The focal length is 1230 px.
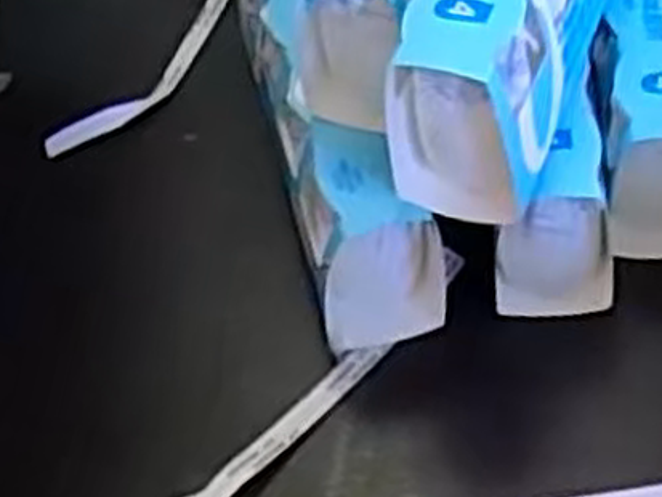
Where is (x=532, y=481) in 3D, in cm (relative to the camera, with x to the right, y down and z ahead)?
(10.2, 11.7, 62.4)

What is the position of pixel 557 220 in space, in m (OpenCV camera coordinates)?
(0.115, -0.014, 0.620)

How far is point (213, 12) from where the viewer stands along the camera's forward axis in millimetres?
846

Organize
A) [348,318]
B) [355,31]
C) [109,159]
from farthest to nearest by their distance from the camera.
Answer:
[109,159] > [348,318] > [355,31]

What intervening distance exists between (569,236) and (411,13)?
154 mm

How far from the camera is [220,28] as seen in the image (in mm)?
836

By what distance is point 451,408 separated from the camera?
0.65 metres

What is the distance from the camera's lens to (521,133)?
566 millimetres

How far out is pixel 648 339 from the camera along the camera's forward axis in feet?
2.15

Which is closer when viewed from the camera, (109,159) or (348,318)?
(348,318)

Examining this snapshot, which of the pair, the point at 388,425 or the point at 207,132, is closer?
the point at 388,425

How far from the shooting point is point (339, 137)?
0.63 meters

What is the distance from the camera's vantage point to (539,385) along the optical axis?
2.143ft

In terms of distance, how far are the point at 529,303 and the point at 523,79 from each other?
0.15 metres

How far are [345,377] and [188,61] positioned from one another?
27.2 cm

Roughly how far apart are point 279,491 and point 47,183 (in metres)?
0.27

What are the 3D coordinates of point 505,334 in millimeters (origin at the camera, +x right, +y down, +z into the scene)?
(95, 46, 669)

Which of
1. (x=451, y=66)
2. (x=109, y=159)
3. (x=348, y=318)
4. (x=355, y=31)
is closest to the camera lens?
(x=451, y=66)

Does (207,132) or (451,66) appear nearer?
(451,66)

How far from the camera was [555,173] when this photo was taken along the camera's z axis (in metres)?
0.61

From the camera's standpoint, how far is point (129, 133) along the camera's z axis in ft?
2.60

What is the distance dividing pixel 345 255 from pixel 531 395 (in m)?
0.12

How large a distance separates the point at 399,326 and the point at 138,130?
237 millimetres
